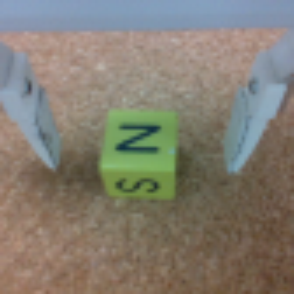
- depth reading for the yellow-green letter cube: 17.1 centimeters
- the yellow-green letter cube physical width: 3.4 centimeters
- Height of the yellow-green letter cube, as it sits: 3.4 centimeters
